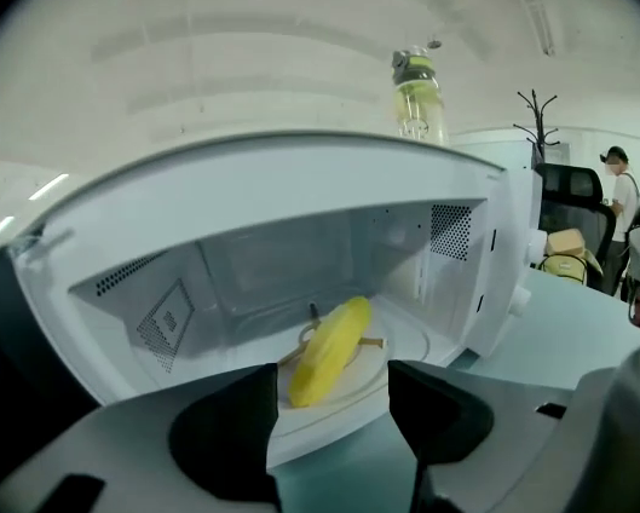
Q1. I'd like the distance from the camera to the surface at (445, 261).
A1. 18.2 centimetres, roughly.

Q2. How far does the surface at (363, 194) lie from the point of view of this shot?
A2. I'd say 7.9 centimetres.

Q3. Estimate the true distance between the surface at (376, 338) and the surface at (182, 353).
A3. Approximately 24.7 centimetres.

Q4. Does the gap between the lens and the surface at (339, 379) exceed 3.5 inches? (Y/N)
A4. Y

